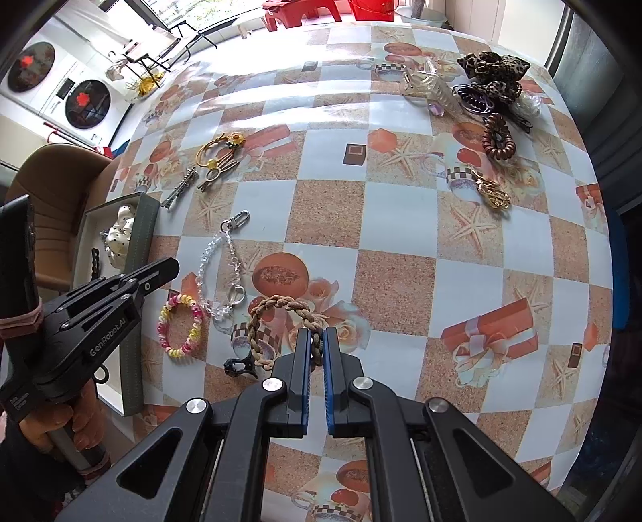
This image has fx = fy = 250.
**Question:** Is the gap between the camera and the small black clip at pixel (240, 367) smaller than 0.1 meters?
**Answer:** No.

**Question:** So how far away from us is the surface at (370, 216) in this picture (m)? Number only.
**Answer:** 0.205

**Question:** Let me know the depth of the surface at (519, 214). Measure in m. Number only.
**Answer:** 0.169

**Question:** By what amount is the surface at (257, 87) deeper than the surface at (472, 296) (m)? Number only.
**Answer:** 0.093

